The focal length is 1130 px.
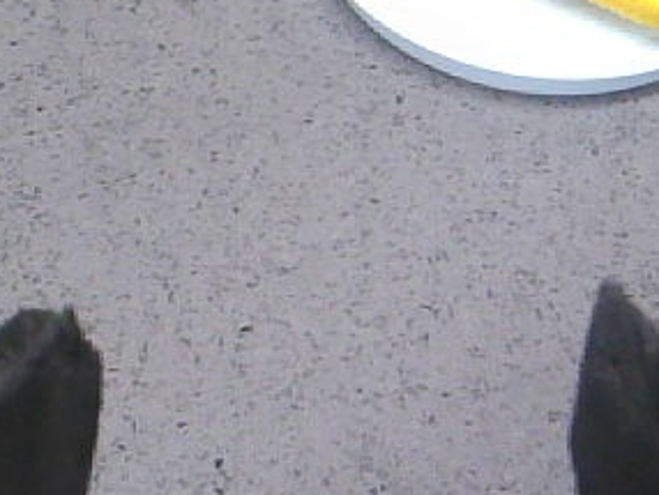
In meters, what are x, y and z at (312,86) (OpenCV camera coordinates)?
(-0.006, -0.057, 0.393)

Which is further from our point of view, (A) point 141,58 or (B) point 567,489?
(A) point 141,58

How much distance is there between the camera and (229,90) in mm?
393

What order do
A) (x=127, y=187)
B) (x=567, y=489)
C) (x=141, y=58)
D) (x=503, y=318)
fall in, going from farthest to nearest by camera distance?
(x=141, y=58) > (x=127, y=187) > (x=503, y=318) > (x=567, y=489)

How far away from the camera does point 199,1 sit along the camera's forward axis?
41.6 centimetres

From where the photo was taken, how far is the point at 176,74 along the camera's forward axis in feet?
1.301

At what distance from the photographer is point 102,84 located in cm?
39.4

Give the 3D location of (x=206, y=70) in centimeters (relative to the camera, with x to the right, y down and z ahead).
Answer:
(-4.4, -6.3, 39.8)

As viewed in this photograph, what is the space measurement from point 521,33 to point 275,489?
18.5cm

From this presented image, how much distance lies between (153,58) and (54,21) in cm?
4.2

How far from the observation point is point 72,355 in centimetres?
11.2

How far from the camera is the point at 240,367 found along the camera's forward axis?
0.336m

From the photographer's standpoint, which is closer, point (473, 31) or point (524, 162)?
point (524, 162)

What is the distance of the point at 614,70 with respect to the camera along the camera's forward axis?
384mm

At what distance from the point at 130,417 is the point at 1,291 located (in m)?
0.060

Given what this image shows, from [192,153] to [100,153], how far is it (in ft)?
0.101

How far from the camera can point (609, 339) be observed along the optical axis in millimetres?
114

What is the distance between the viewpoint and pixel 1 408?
96 mm

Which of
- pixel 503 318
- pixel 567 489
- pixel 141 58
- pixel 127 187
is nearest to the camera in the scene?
pixel 567 489

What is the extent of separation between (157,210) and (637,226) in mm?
154

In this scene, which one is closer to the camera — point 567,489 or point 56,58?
point 567,489

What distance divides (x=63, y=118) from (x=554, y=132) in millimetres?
168

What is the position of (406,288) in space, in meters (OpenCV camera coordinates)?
(0.024, 0.013, 0.350)
